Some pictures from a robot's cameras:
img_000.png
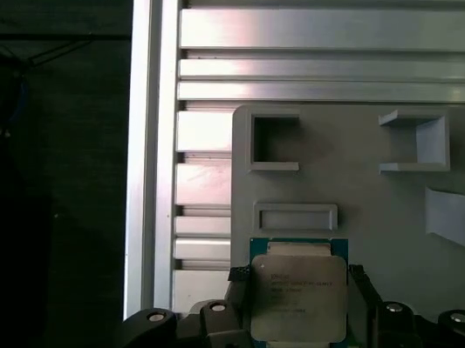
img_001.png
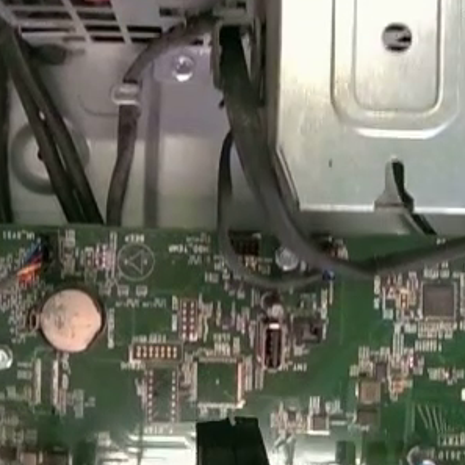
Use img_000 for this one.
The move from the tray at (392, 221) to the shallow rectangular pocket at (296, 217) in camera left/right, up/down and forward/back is 7.0 cm to the left, 0.5 cm up and 0.8 cm back.
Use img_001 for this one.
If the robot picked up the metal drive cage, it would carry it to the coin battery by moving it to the left in the frame.
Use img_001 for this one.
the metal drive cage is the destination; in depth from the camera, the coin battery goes closer
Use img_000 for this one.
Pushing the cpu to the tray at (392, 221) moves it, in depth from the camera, farther
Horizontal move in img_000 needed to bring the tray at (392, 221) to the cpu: left.
